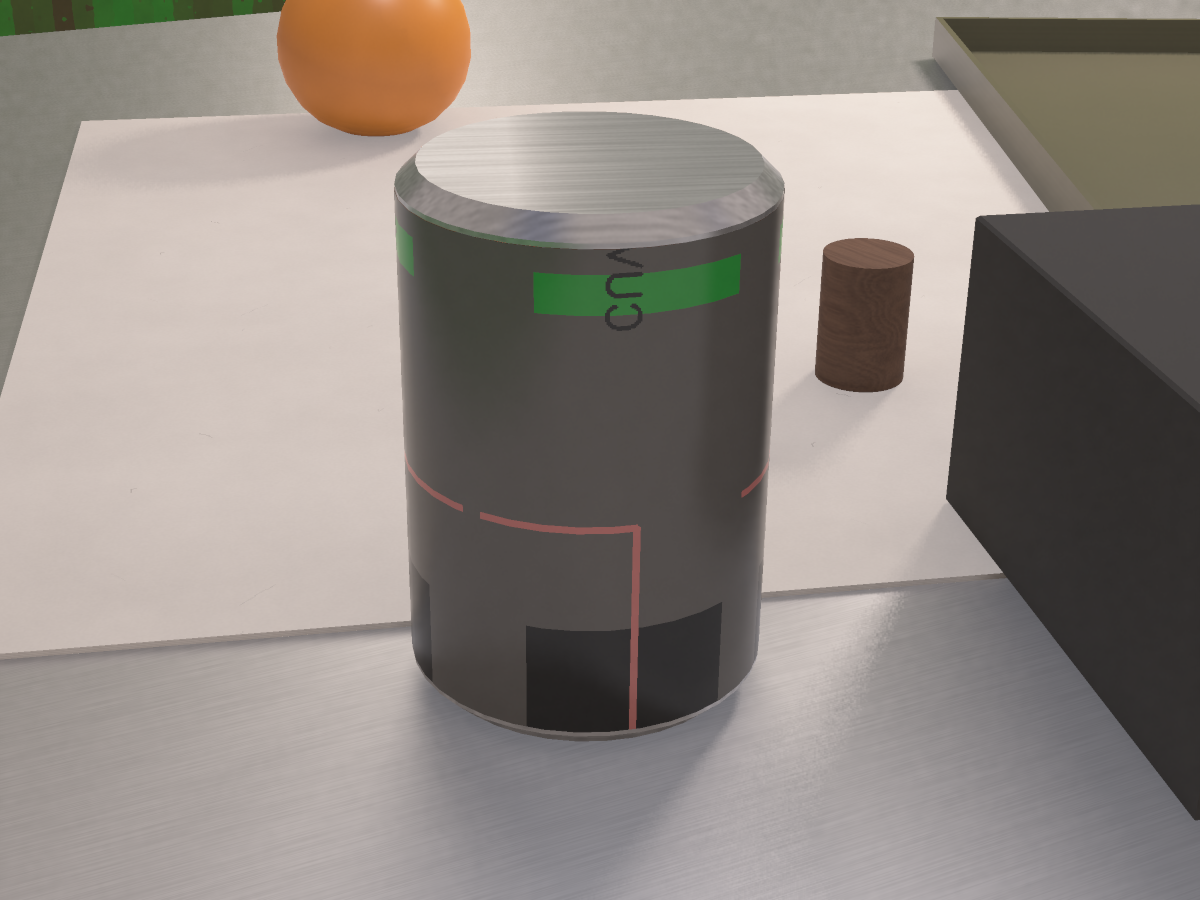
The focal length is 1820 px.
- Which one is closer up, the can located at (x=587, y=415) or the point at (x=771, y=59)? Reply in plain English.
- Of the point at (x=771, y=59) and the can located at (x=587, y=415), the one nearer the lens is the can located at (x=587, y=415).
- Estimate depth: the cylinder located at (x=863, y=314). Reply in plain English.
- The depth of the cylinder located at (x=863, y=314) is 507 mm.
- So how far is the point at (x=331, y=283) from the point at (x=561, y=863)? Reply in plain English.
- Straight-line distance, the point at (x=331, y=283) to the point at (x=561, y=863): 302 mm.
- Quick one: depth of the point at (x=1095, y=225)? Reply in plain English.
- The distance from the camera to the point at (x=1095, y=225) is 418 mm.
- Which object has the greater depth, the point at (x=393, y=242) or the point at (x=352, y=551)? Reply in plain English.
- Of the point at (x=393, y=242) and the point at (x=352, y=551), the camera is farther from the point at (x=393, y=242).
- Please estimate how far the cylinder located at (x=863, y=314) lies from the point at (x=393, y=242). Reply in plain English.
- Taking depth into account, the cylinder located at (x=863, y=314) and the point at (x=393, y=242) are 191 mm apart.
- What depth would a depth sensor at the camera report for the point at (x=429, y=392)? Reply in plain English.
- The range from the camera to the point at (x=429, y=392) is 340 mm.
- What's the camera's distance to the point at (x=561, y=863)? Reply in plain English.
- The distance between the lens and the point at (x=561, y=863) is 330 mm.
